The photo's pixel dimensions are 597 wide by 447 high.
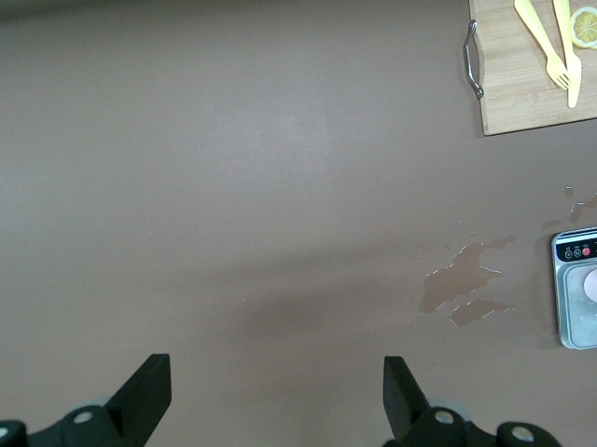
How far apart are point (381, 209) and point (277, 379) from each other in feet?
1.130

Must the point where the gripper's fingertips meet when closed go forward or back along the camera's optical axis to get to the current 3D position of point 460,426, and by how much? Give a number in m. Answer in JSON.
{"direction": "back", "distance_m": 0.064}

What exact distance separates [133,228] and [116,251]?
1.98 inches

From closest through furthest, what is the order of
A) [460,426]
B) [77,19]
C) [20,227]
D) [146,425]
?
[460,426] < [146,425] < [77,19] < [20,227]

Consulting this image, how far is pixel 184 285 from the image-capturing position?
606mm

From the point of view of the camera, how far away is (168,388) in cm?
15.2

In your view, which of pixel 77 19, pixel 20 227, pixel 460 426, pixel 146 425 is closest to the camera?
pixel 460 426

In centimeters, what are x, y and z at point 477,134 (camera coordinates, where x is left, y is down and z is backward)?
(-28.5, -15.1, -58.3)

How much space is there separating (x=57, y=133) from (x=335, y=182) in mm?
452

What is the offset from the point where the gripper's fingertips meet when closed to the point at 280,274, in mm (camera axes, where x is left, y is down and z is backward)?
(25, 16, -441)

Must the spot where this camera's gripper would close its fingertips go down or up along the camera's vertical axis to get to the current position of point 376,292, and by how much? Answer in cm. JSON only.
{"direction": "down", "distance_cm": 4.8}

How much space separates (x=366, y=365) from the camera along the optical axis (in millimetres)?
627

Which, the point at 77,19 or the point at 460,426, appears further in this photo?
the point at 77,19

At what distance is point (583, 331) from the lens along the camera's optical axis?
595 millimetres

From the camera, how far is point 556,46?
0.562 metres

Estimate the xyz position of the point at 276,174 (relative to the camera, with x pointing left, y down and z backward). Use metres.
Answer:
(0.040, -0.086, -0.586)

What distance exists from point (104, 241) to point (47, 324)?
17.8 cm

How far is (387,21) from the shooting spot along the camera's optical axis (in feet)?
1.836

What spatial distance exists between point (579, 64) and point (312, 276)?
1.776ft

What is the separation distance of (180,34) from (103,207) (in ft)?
0.987

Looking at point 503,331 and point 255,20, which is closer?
point 255,20

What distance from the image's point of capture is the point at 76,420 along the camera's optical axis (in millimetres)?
102

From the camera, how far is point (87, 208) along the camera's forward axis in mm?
587

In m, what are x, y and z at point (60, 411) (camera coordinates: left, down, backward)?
(0.423, 0.322, -0.628)

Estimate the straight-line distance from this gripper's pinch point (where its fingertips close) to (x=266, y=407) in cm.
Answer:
53.6

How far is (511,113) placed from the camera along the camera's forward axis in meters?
0.575

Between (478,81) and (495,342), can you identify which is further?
(495,342)
